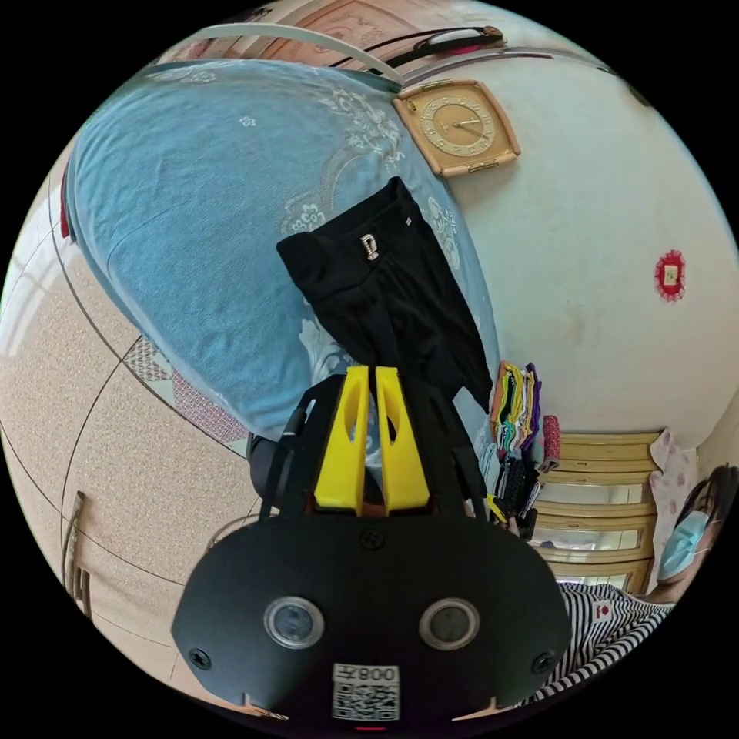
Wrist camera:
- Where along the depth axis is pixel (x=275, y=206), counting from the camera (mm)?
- Pixel (x=275, y=206) sits about 170 millimetres away.
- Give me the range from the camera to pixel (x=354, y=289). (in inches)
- Close to 9.3 inches.
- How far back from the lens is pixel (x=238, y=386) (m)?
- Roughly 0.173 metres.
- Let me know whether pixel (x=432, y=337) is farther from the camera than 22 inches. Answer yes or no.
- No
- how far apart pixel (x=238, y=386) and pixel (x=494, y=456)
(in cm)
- It comes to 100.3 centimetres.
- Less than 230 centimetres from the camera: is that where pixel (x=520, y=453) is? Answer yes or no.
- Yes
